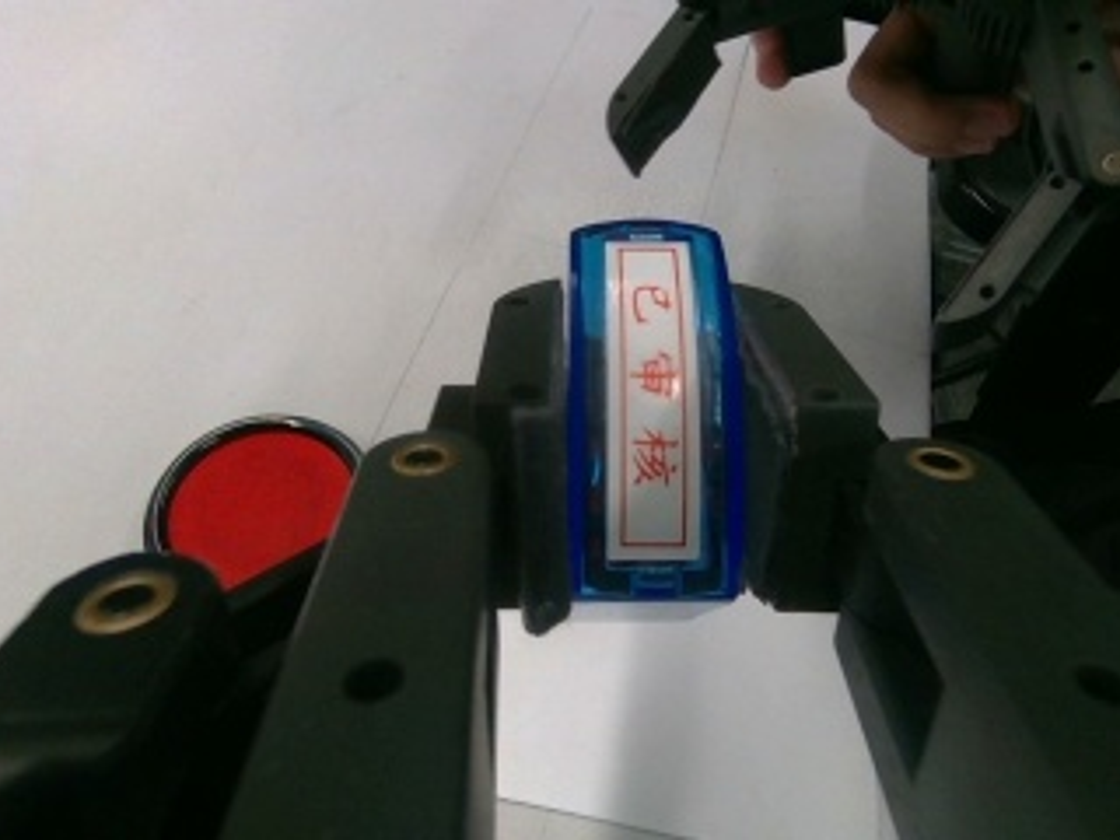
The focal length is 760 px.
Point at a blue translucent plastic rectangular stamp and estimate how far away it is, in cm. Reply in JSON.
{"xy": [652, 327], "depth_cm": 10.3}
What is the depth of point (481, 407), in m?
0.088
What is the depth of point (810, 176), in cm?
37.4
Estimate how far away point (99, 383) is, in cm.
26.4
